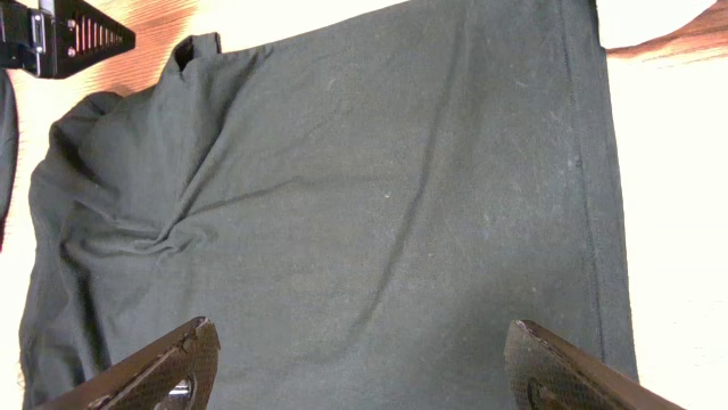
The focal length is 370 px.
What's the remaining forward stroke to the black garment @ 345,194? approximately 0.217 meters
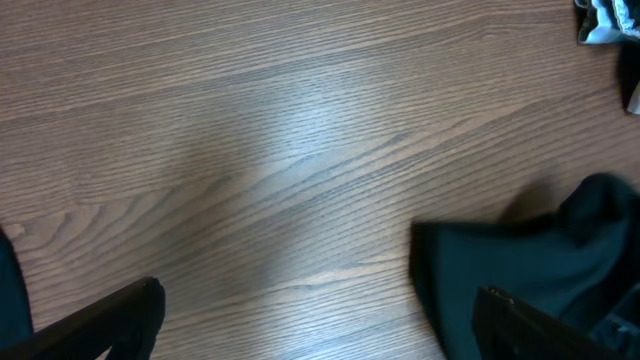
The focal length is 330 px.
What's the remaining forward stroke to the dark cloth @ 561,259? approximately 0.180 meters
